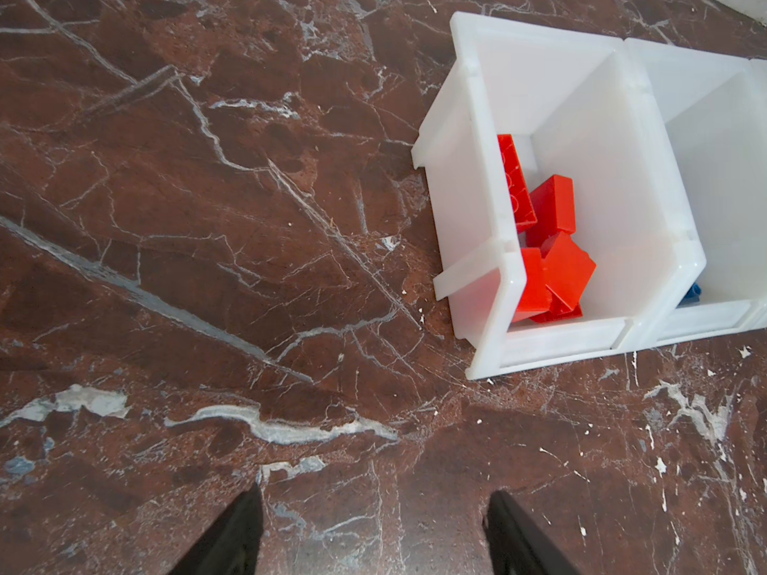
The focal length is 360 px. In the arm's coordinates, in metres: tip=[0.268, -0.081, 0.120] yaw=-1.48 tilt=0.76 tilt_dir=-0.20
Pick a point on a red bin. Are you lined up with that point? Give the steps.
Red bin: at (472, 157)
Going straight down, the gripper lands at: (315, 458)
Gap right in the picture ≈ 0.065 m
Gap up in the picture ≈ 0.143 m
Picture right, in the arm's axes = (cos(yaw), sin(yaw)) = (cos(-1.48), sin(-1.48)) = (0.091, -0.996)
Picture up, in the arm's axes = (-sin(yaw), cos(yaw)) = (0.996, 0.091)
Move = gap right * picture right + gap up * picture up = 0.065 * (0.091, -0.996) + 0.143 * (0.996, 0.091) = (0.148, -0.052) m
Target = tip + move = (0.268, -0.081) + (0.148, -0.052) = (0.416, -0.133) m
Length of the move = sqrt(0.148^2 + (-0.052)^2) = 0.157 m
Lined up (within 0.02 m)? 0.157 >= 0.02, so no
